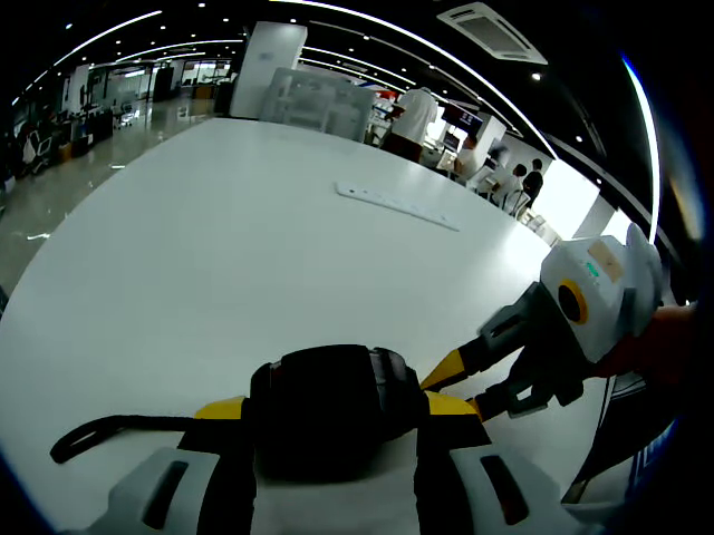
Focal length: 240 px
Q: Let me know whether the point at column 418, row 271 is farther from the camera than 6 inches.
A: yes
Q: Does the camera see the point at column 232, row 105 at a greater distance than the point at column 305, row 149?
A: yes
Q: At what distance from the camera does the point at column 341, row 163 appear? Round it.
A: The point at column 341, row 163 has a depth from the camera of 20 inches.
